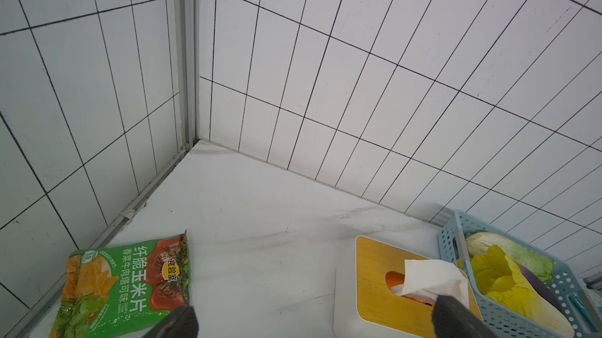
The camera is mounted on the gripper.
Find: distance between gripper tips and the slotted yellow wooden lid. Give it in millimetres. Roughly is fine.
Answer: 284 mm
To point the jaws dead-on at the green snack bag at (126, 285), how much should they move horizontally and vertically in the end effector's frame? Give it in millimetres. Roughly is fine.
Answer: left by 223 mm, down by 162 mm
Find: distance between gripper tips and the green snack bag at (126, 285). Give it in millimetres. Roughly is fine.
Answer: 314 mm
